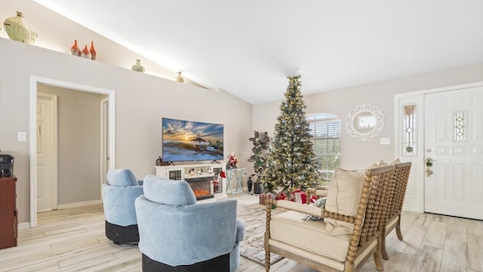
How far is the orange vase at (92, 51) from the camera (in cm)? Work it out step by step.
Endpoints: (91, 41), (95, 60)
Real size ≈ 34.4 cm
Size in pixels = √((95 - 91)² + (60 - 41)²) = 19 px
Focal length ≈ 230 px
Depth = focal length × real size / size in pixels = 230 × 34.4 / 19 = 416.4 cm
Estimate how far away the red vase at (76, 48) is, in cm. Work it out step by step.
Endpoints: (74, 39), (80, 56)
Real size ≈ 29.7 cm
Size in pixels = √((80 - 74)² + (56 - 39)²) = 18 px
Depth = focal length × real size / size in pixels = 230 × 29.7 / 18 = 379.5 cm
